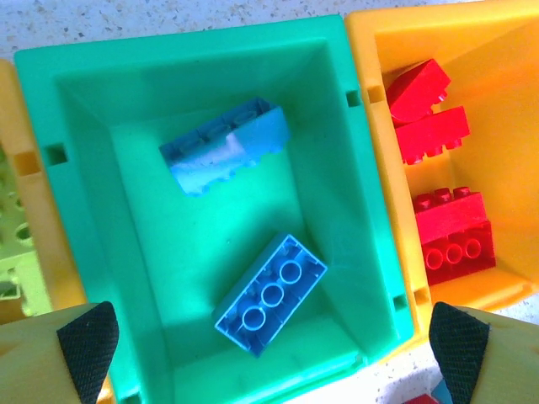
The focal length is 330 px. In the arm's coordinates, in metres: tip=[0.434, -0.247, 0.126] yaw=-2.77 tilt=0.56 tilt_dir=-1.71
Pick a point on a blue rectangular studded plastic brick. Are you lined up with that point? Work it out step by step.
Blue rectangular studded plastic brick: at (285, 273)
Where the gripper would land: (223, 260)
Gap right in the picture: about 0.032 m
Gap up in the picture: about -0.006 m
Picture right, in the arm's axes = (cos(yaw), sin(yaw)) = (cos(-2.77), sin(-2.77)) = (-0.932, -0.363)
Picture up, in the arm's axes = (-sin(yaw), cos(yaw)) = (0.363, -0.932)
Move = gap right * picture right + gap up * picture up = 0.032 * (-0.932, -0.363) + (-0.006) * (0.363, -0.932) = (-0.032, -0.006) m
New position = tip + move = (0.434, -0.247) + (-0.032, -0.006) = (0.402, -0.253) m
Length of the move = sqrt((-0.032)^2 + (-0.006)^2) = 0.033 m
Lined up (within 0.02 m)? 0.033 >= 0.02, so no
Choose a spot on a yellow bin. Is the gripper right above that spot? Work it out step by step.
Yellow bin: at (483, 42)
Where the gripper would land: (223, 260)
Gap right in the picture: about 0.141 m
Gap up in the picture: about 0.126 m
Picture right, in the arm's axes = (cos(yaw), sin(yaw)) = (cos(-2.77), sin(-2.77)) = (-0.932, -0.363)
Picture up, in the arm's axes = (-sin(yaw), cos(yaw)) = (0.363, -0.932)
Move = gap right * picture right + gap up * picture up = 0.141 * (-0.932, -0.363) + 0.126 * (0.363, -0.932) = (-0.086, -0.169) m
New position = tip + move = (0.434, -0.247) + (-0.086, -0.169) = (0.348, -0.416) m
Length of the move = sqrt((-0.086)^2 + (-0.169)^2) = 0.190 m
Lined up (within 0.02 m)? 0.190 >= 0.02, so no
